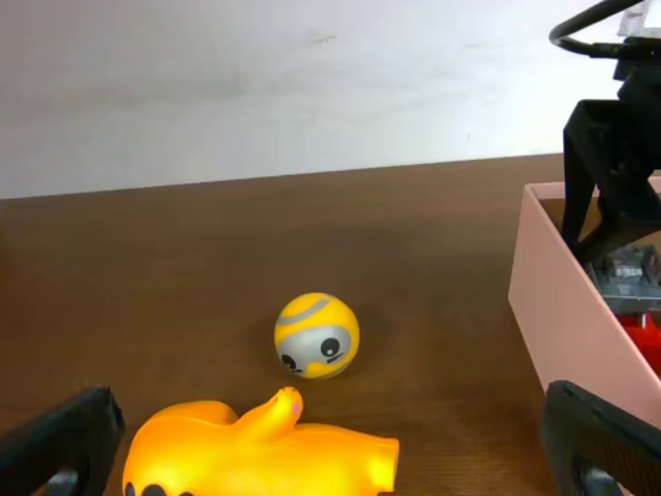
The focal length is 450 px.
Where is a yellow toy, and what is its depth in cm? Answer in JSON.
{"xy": [204, 453], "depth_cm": 21.4}
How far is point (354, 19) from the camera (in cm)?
52.5
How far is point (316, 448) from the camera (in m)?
0.22
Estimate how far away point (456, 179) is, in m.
0.56
